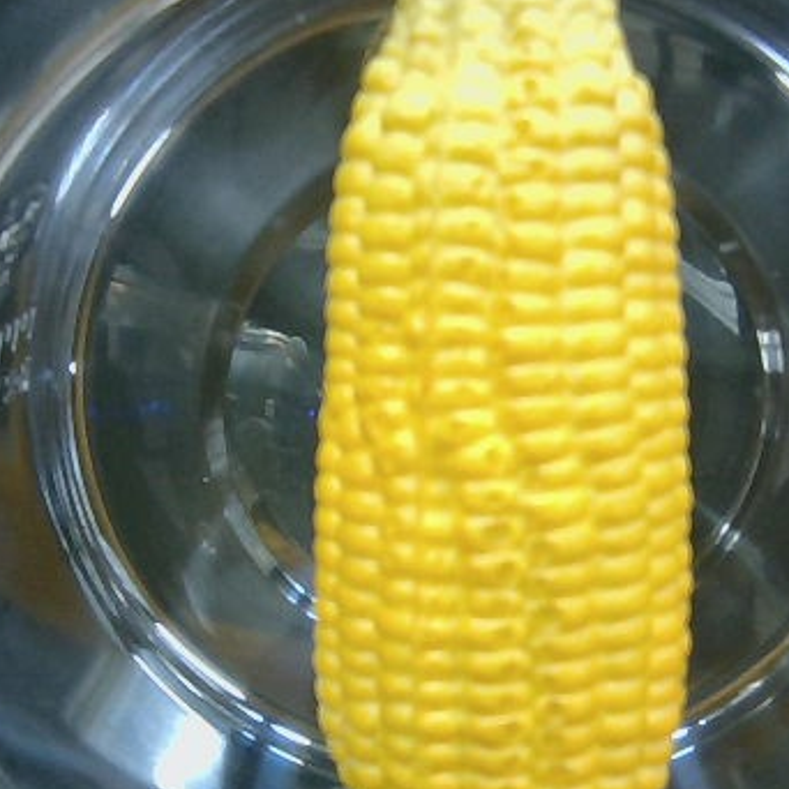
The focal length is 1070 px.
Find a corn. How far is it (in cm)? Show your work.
Position in the image: (506, 499)
Edge pixels: (319, 470), (688, 470)
Size in pixels = 688 - 319 = 369 px
Physical size: about 4.4 cm
Distance = focal length * physical size / size in pixels = 1070 * 4.4 / 369 = 12.8 cm
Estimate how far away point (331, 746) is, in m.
0.138
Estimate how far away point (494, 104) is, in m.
0.111
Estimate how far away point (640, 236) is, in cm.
11.7
